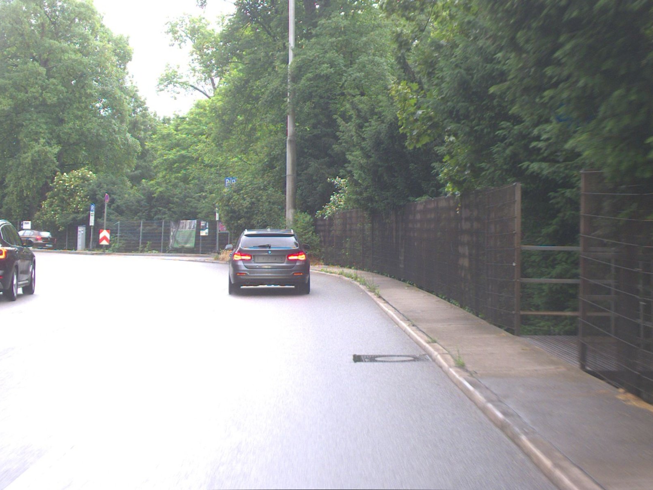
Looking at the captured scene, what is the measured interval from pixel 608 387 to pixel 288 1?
50.0m

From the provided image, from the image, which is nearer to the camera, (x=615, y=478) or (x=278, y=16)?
(x=615, y=478)

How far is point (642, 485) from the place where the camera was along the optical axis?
25.3 feet

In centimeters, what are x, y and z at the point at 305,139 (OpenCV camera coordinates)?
(-79, -399, 5326)

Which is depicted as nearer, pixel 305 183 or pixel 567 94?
pixel 567 94

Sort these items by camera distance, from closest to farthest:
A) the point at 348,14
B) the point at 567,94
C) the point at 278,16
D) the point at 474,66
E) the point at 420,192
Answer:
the point at 567,94 < the point at 474,66 < the point at 420,192 < the point at 348,14 < the point at 278,16

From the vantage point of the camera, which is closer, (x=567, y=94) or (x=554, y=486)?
(x=554, y=486)

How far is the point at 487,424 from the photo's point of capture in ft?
34.8

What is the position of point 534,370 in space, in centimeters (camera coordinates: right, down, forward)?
(202, 121, 1357)

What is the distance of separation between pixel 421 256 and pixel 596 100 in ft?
74.3

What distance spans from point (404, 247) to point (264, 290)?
8.03 m

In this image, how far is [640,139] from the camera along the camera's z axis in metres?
10.2

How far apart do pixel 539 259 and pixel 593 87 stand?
35.2ft

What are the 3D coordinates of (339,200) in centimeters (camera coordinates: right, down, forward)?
(49, -169, 5329)

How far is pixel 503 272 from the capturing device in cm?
1958

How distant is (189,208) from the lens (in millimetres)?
79891

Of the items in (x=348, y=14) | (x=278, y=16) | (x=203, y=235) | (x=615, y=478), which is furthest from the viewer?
(x=203, y=235)

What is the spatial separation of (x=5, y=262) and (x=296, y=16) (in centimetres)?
3233

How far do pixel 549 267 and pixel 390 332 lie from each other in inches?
94.3

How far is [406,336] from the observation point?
1925 cm

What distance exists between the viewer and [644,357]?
1133 centimetres

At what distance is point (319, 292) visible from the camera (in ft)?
98.7

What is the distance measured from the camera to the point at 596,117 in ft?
36.1
